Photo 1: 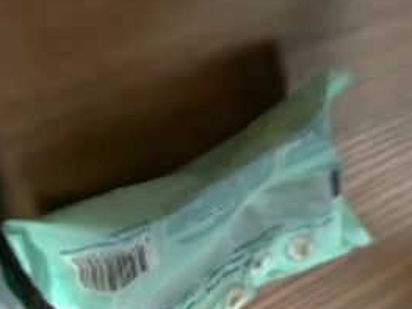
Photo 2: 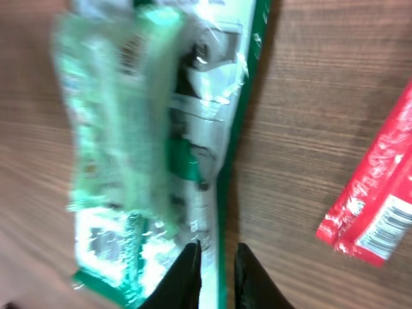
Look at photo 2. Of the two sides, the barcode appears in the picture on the right.
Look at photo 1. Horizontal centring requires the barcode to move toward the right.
